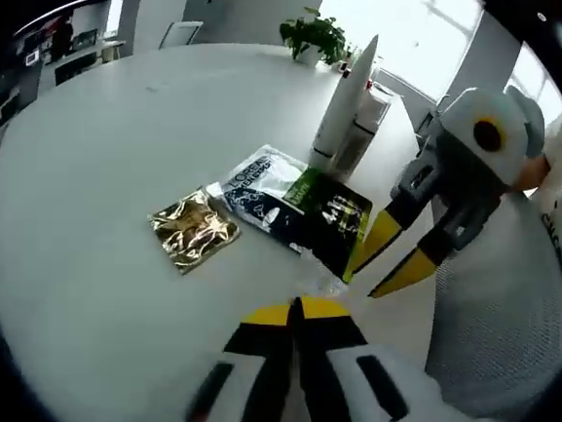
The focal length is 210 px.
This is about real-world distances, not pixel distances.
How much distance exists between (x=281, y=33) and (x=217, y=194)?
107.1 cm

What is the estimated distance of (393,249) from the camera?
206 mm

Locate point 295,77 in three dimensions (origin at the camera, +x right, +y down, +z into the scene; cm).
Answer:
(4.4, -44.5, 58.1)

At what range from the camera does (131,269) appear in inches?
4.90

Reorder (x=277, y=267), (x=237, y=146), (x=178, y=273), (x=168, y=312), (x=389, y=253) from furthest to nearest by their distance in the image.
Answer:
(x=237, y=146)
(x=389, y=253)
(x=277, y=267)
(x=178, y=273)
(x=168, y=312)

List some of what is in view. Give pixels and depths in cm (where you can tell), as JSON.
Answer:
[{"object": "potted plant", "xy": [314, 34], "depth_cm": 70.6}, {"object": "gold sachet", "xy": [194, 228], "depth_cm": 16.3}, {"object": "shorter white bottle", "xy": [369, 116], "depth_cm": 18.7}, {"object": "white table", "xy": [92, 135]}, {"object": "tall white tube", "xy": [343, 106], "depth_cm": 18.3}]

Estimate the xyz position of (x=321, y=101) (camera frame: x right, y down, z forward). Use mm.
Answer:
(102, -277, 462)

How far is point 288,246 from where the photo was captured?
0.176 m

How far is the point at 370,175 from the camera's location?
28.9 centimetres

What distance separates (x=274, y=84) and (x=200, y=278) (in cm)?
50.4

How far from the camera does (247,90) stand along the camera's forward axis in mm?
395

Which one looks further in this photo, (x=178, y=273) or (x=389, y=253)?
(x=389, y=253)

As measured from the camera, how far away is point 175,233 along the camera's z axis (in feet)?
0.509

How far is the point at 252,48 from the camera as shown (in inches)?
36.14

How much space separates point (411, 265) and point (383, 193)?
7.08 inches

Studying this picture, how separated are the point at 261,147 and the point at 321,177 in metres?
0.088

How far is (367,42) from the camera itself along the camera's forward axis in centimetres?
161.4

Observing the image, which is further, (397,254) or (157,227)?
(397,254)
